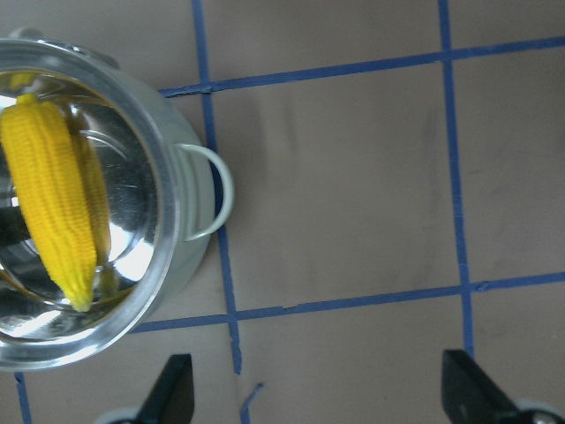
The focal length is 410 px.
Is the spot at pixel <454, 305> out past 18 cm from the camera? yes
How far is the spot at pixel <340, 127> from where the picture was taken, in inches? 16.2
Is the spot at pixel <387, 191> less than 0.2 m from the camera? no
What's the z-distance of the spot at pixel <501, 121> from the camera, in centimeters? 40.9
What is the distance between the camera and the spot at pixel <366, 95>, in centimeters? 40.9
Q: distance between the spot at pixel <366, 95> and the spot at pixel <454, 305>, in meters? 0.234
